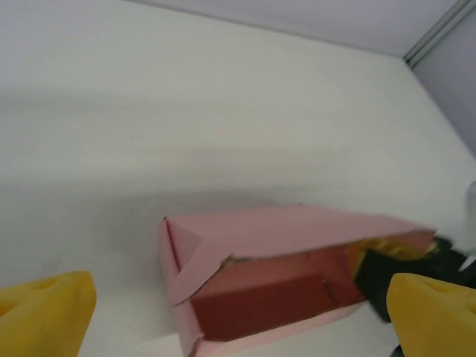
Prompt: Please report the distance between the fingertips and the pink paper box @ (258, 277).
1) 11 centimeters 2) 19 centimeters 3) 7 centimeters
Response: 2)

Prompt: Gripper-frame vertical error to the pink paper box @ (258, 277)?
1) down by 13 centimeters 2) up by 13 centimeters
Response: 1)

